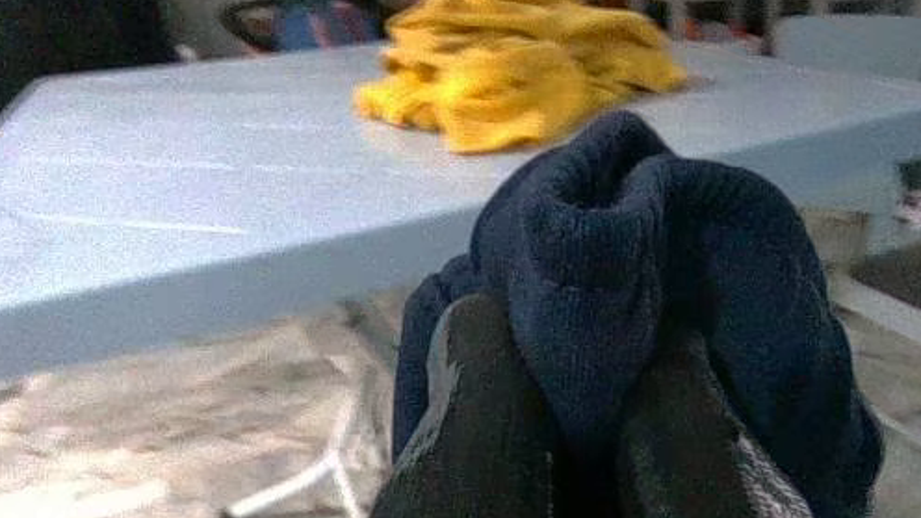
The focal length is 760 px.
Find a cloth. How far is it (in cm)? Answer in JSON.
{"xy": [498, 67], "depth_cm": 54.5}
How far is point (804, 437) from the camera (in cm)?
9.8
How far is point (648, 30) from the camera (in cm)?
66.2
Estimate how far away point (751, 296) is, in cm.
9.0
